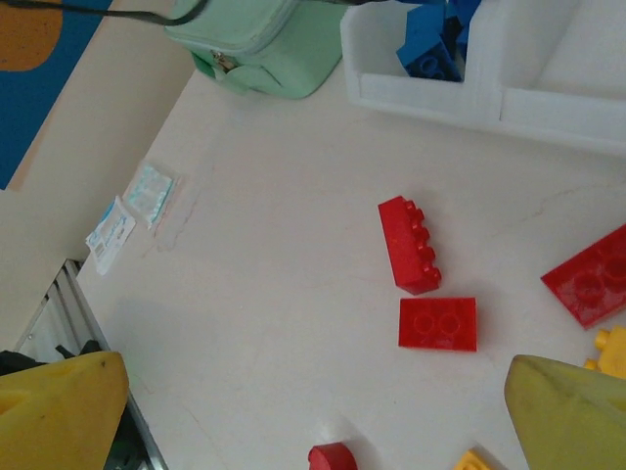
In 'from the camera, the yellow lego at 609,342 is on the ___ of the blue lego at 424,58', which option is correct, right or left?
=> Right.
In the picture, if the blue lego at 424,58 slid a little to the left, would the sideways gap between the blue lego at 424,58 and the yellow lego at 609,342 widen?
=> Yes.
Suppose a leash fixed at the camera lets a toy go as far as the blue lego at 424,58 at most. Could the toy get to the yellow lego at 609,342?
=> Yes.
